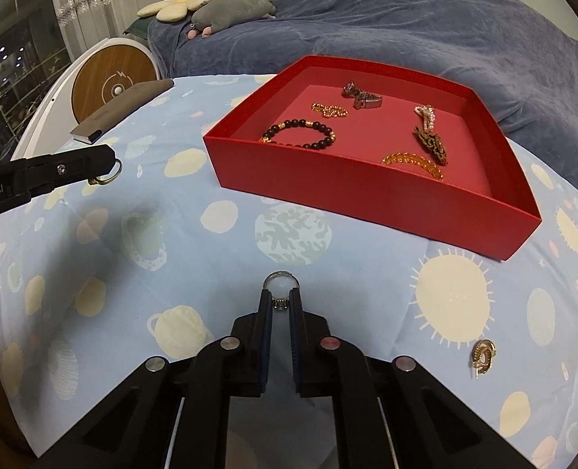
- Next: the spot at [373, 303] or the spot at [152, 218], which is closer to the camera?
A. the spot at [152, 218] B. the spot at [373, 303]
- B
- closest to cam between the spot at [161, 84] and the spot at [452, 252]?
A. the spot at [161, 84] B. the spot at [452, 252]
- B
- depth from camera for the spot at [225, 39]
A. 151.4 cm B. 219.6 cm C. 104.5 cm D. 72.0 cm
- D
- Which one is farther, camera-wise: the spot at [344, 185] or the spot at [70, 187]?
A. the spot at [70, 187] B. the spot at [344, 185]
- A
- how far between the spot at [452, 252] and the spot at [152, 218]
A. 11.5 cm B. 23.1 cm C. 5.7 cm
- B
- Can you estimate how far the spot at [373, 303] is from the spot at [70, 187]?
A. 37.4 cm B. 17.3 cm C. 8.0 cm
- A
